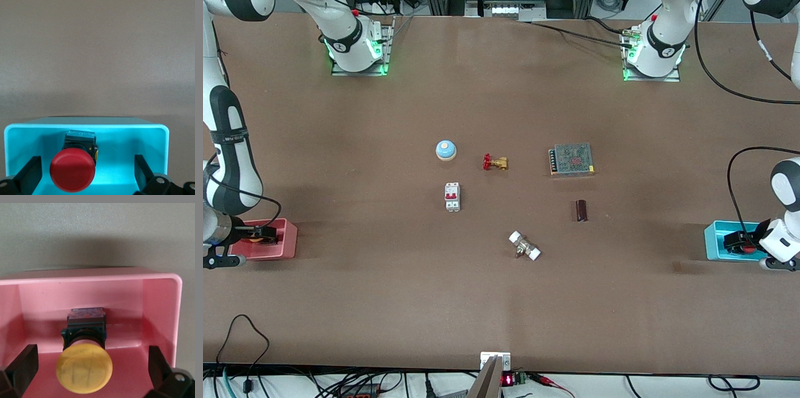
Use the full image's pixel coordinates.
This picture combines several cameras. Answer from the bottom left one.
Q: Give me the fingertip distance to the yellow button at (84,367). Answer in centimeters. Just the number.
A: 3.9
